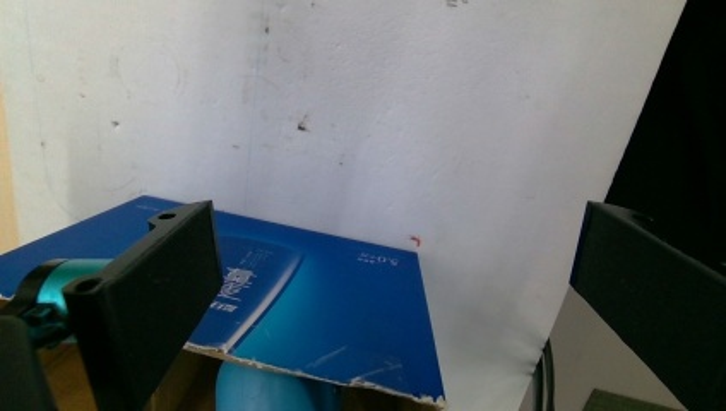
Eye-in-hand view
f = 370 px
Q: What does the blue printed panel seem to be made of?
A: Cardboard
Q: which is deeper the surface at (250, 48) or the surface at (12, 194)
A: the surface at (12, 194)
Q: Depth check: is the surface at (117, 250) in front of the surface at (507, 324) from the camera's point of view?
A: yes
Q: Is the surface at (478, 389) farther from the camera than the box located at (327, 300), or is it the other way around?
A: the surface at (478, 389)
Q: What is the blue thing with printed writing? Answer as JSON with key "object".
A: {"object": "cardboard box"}
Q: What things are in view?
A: Blue printed box, light blue object, white board, black gripper jaws, black cable
